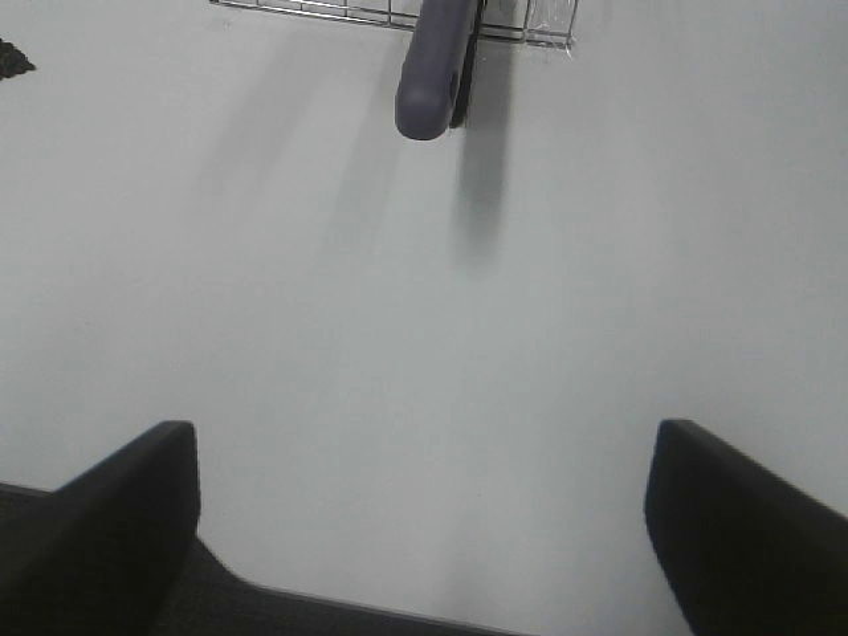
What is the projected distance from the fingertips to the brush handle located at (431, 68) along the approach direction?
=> around 0.229 meters
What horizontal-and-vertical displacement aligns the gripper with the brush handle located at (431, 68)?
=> right: 0.008 meters, up: 0.060 meters
